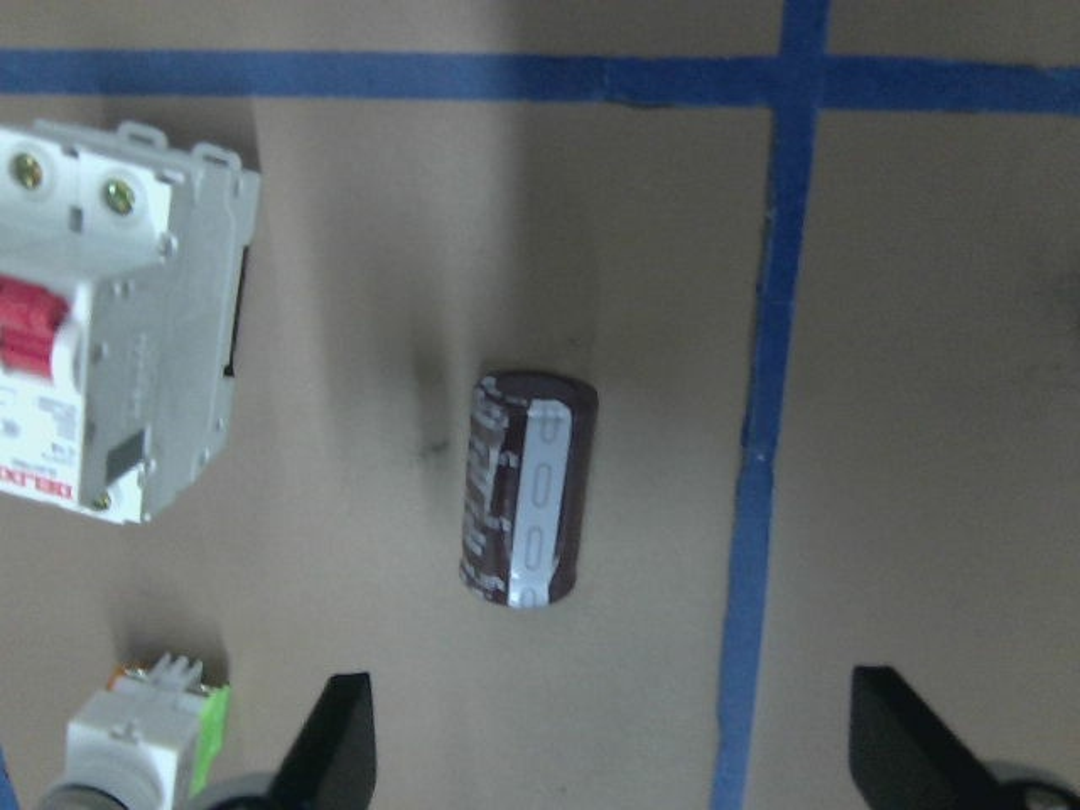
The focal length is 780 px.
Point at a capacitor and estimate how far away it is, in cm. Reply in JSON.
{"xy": [534, 421], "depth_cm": 17.2}
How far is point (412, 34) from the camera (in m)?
0.174
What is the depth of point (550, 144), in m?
0.180
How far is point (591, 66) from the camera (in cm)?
17.4
